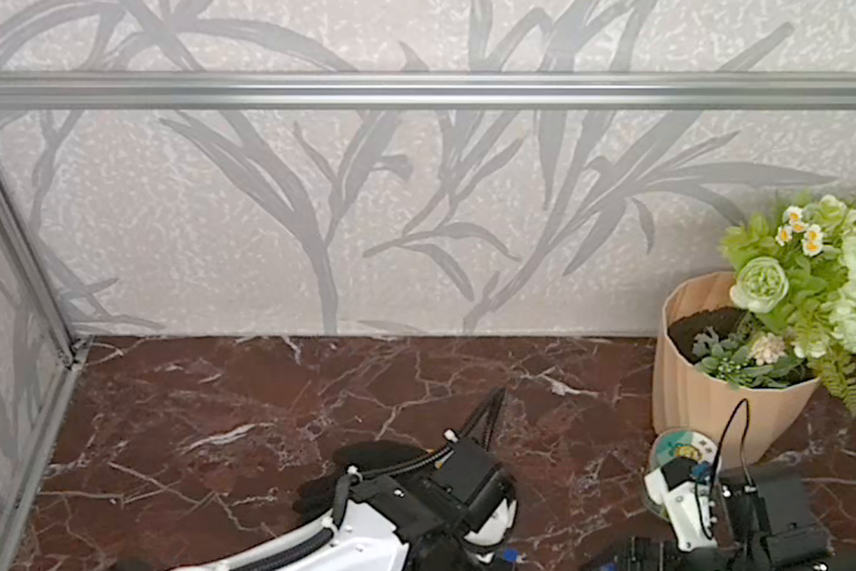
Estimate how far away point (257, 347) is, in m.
1.229
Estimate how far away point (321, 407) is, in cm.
115.5
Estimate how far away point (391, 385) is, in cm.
118.8
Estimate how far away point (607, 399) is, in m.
1.167
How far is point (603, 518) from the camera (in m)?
1.045
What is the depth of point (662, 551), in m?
0.768
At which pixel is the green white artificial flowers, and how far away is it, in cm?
(803, 318), 88.2 cm
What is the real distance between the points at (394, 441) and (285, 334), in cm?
26.4
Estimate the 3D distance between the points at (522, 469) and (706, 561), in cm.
36.0
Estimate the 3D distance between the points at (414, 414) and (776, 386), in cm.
45.7
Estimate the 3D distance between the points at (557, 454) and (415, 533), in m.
0.507
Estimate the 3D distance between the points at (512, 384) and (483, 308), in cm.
13.2
